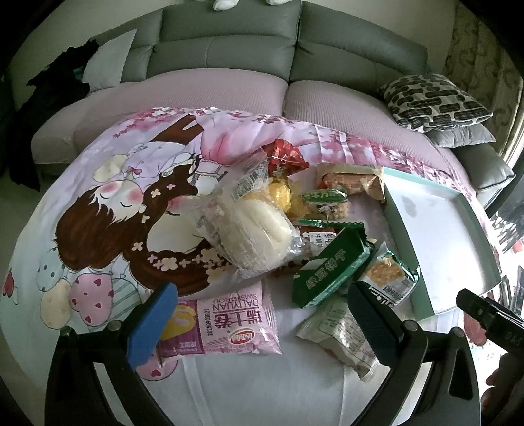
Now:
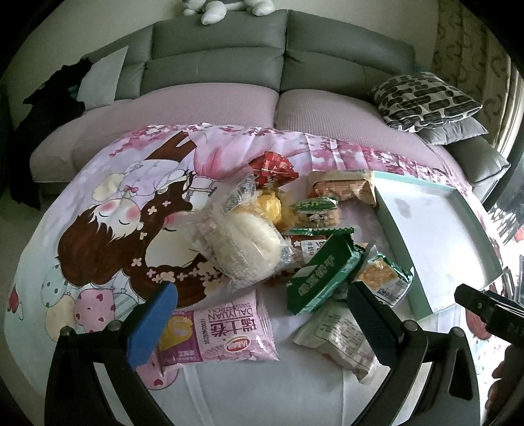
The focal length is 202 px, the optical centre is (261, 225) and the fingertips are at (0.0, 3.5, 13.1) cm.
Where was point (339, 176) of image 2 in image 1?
[348, 169]
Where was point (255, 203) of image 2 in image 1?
[266, 190]
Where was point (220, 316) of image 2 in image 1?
[225, 307]
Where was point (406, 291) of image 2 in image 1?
[411, 290]
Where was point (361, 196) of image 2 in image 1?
[370, 191]
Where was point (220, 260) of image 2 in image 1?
[228, 248]
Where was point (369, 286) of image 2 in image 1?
[375, 283]
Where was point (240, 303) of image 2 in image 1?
[246, 294]
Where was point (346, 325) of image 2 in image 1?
[350, 321]
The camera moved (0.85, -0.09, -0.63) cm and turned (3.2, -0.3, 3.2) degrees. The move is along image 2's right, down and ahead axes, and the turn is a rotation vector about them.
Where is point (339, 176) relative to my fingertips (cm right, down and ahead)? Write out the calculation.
Match in image 1: (348, 169)
Lens distortion: small
Corrected for the turn = (348, 169) rotated by (-3.2, 0.3, -3.2) degrees = (345, 176)
Shift in x = 345 - 339 = 6 px, too small to triangulate
Depth: about 24.3 cm
Right of the camera: about 10.2 cm
Down from the camera: about -6.4 cm
Offset = (right, down, depth) - fingertips = (10.2, -6.4, 24.3) - (0.0, 3.5, 13.1) = (10.2, -9.9, 11.2) cm
If I closed now, would that point be between the fingertips? no
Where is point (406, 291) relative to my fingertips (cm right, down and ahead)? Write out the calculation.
Match in image 1: (411, 290)
Lens distortion: too large to triangulate
Depth: about 14.6 cm
Right of the camera: about 13.8 cm
Down from the camera: about 6.2 cm
Offset = (right, down, depth) - fingertips = (13.8, 6.2, 14.6) - (0.0, 3.5, 13.1) = (13.8, 2.7, 1.5) cm
If I closed now, would that point be between the fingertips? no
